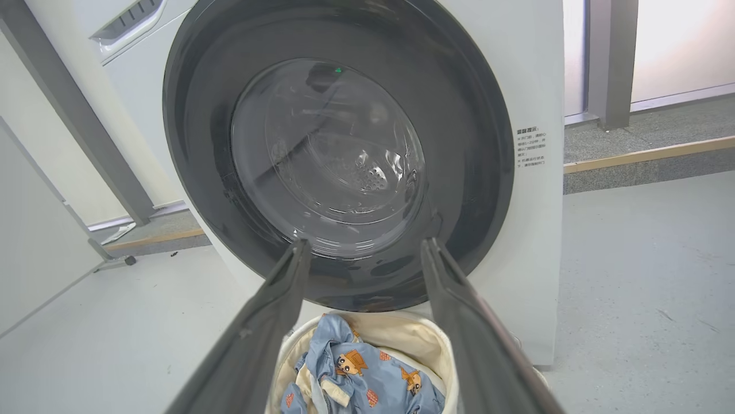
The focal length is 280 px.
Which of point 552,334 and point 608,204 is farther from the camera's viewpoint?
point 608,204

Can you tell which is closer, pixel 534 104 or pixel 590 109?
pixel 534 104

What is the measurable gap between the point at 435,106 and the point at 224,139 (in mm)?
311

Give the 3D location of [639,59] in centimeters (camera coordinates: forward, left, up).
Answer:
(97.5, -101.2, 53.6)

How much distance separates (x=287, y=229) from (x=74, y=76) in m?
1.925

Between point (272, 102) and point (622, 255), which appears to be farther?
point (622, 255)

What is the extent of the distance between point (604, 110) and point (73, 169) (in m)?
2.866

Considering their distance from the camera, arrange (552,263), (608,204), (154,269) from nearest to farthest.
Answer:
(552,263) < (608,204) < (154,269)

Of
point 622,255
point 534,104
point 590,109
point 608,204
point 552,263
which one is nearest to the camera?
point 534,104

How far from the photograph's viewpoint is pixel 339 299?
0.482m

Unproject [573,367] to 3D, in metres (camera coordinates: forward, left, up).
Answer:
(0.503, -0.388, -0.299)

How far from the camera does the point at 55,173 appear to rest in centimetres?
177.8

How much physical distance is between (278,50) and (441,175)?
237 millimetres

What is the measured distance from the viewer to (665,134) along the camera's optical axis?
87.5cm

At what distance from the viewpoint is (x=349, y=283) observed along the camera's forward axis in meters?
0.462

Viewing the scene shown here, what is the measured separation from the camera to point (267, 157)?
45.2cm

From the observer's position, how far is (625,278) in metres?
0.626

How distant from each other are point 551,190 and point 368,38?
27.1 centimetres

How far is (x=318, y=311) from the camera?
571 mm

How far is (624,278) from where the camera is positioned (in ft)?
2.047

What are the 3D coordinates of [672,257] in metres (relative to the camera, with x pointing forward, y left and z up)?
(0.628, -0.731, -0.123)

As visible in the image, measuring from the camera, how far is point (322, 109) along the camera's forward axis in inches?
15.23

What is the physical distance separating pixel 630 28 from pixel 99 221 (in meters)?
3.069
